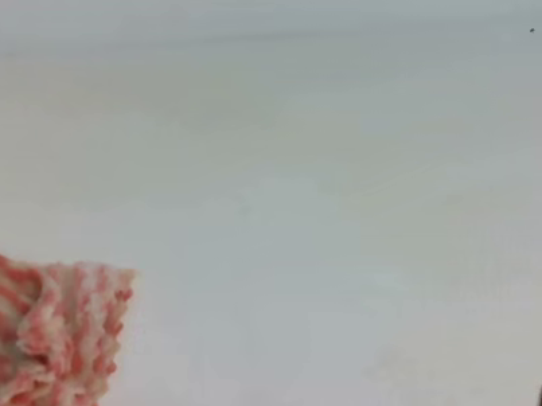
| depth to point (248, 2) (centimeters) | 57.6 |
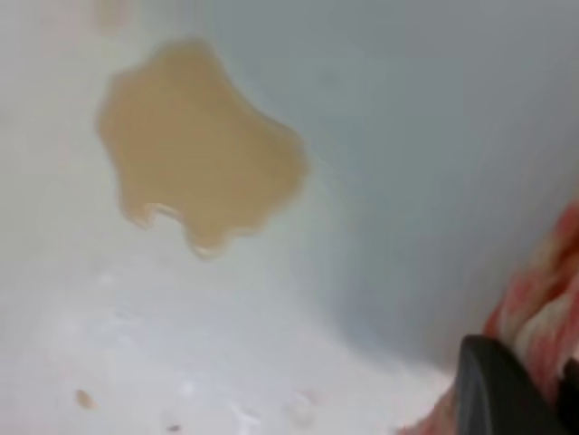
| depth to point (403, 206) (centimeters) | 18.7 |
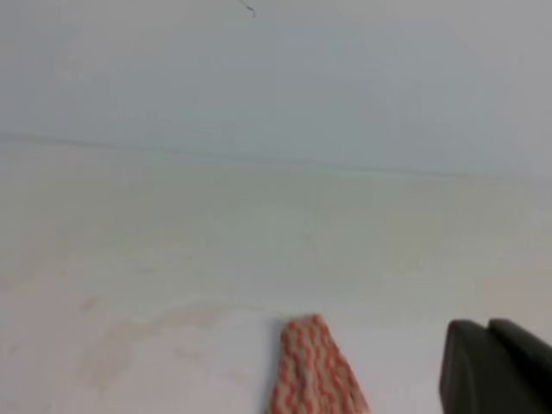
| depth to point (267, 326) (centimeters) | 49.1 |
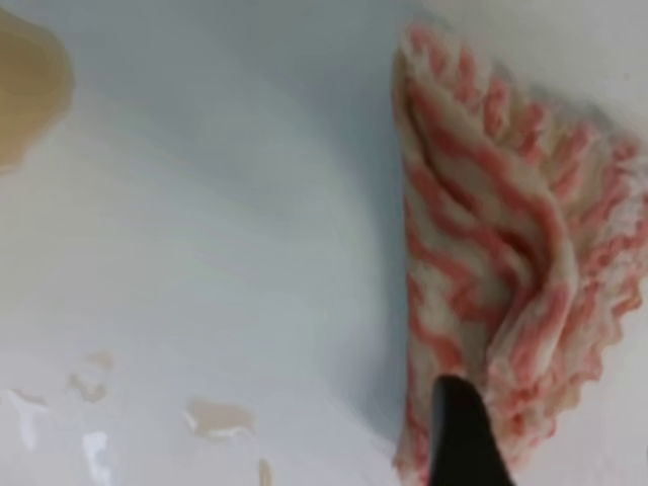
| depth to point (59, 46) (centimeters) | 18.3 |
